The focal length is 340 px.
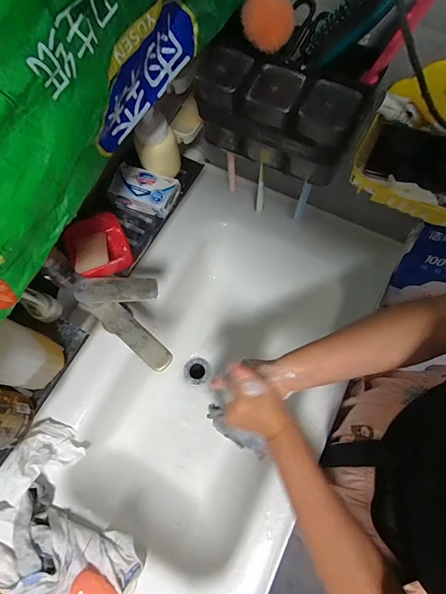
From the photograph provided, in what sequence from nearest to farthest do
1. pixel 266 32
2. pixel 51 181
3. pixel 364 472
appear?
pixel 51 181 < pixel 266 32 < pixel 364 472

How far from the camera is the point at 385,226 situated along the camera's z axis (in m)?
0.671

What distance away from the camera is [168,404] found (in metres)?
0.725

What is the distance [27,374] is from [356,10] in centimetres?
53.7

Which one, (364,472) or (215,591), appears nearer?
(364,472)

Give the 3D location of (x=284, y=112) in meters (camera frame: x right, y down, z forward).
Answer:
(0.074, -0.222, 0.411)

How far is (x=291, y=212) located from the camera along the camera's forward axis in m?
0.716

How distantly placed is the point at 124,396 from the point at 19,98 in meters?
0.588

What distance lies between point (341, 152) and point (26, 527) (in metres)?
0.673

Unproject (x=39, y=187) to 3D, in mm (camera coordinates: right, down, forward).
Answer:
(-135, -81, 253)

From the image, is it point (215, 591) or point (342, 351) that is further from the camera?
point (215, 591)

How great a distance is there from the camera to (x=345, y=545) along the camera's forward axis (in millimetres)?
352

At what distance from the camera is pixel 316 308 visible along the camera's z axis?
2.382 ft

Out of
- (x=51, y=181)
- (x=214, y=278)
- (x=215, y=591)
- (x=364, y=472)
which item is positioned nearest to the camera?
(x=51, y=181)

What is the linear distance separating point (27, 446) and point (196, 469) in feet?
1.037

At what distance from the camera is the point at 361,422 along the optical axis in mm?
485

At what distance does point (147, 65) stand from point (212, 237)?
0.445 metres

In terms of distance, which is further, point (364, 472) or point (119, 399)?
point (119, 399)

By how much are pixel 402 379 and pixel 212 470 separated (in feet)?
1.338

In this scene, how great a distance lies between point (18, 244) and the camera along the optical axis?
0.836 feet

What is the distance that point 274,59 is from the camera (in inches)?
16.67

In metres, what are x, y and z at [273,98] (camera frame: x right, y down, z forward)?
(0.063, -0.246, 0.422)

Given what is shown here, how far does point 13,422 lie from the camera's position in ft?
1.403
